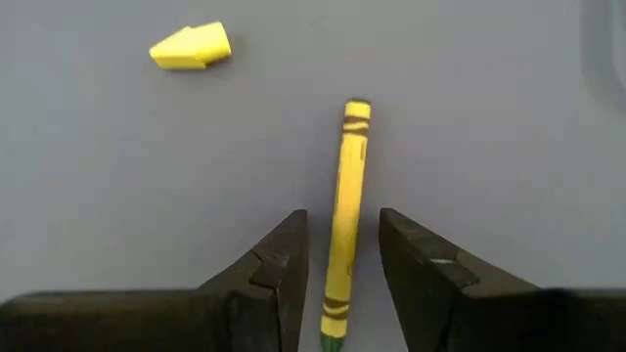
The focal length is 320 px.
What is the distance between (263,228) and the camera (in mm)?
110

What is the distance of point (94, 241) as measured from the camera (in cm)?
10.7

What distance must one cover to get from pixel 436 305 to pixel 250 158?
0.073 metres

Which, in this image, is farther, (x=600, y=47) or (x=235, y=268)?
(x=600, y=47)

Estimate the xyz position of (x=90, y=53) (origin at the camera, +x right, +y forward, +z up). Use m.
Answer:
(-0.077, 0.109, 0.042)

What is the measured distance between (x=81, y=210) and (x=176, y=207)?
3.2 cm

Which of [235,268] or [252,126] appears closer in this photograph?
[235,268]

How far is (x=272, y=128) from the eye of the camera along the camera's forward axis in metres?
0.112

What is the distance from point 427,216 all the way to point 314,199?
0.135 feet

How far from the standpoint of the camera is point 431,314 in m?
0.068

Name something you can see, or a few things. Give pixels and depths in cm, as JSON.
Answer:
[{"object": "long yellow crayon", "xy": [351, 166], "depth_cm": 10.7}, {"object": "yellow stub", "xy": [191, 46], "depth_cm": 10.4}]

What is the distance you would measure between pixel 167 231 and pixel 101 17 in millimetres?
78

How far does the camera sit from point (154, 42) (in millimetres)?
111

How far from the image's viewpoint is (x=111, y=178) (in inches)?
4.25

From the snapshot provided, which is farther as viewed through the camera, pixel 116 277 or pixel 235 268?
pixel 116 277

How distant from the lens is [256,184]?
111mm

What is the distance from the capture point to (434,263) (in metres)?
0.068

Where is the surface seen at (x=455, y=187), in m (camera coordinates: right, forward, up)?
(0.052, 0.115, -0.004)
